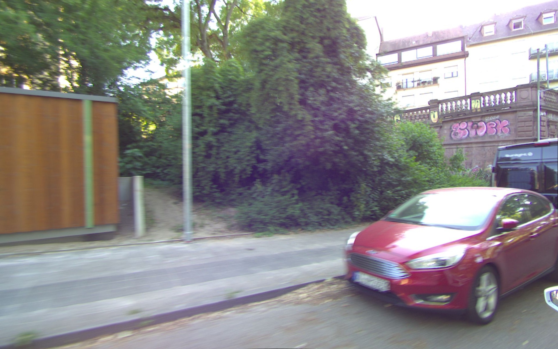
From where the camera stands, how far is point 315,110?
26.3 ft

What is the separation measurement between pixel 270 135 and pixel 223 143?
174 cm

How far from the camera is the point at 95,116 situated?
247 inches

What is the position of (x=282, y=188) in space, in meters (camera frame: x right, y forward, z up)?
(0.05, 8.98, -0.34)

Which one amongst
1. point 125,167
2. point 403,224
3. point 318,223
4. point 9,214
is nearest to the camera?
point 403,224

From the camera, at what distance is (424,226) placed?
3647 mm

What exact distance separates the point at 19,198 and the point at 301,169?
22.8 ft

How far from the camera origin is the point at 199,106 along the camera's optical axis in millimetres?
9517

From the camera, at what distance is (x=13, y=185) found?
222 inches

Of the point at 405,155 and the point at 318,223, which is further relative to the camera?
the point at 405,155

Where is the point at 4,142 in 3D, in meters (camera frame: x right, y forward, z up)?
(-5.35, 5.52, 0.62)

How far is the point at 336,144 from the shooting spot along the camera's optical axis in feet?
27.4

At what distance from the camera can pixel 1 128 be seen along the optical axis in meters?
5.52

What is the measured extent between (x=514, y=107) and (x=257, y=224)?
2098 cm

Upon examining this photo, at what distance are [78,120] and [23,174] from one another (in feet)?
4.65

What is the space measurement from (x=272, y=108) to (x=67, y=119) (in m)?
5.01

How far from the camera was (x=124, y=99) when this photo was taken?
11.4 metres

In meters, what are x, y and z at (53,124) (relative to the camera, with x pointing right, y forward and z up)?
(-4.71, 5.91, 1.03)

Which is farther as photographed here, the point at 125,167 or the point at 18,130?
the point at 125,167

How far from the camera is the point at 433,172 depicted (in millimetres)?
12483

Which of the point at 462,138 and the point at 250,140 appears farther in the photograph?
the point at 462,138

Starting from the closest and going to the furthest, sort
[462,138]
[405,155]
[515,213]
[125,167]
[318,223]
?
[515,213] → [318,223] → [125,167] → [405,155] → [462,138]

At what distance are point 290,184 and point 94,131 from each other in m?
6.18
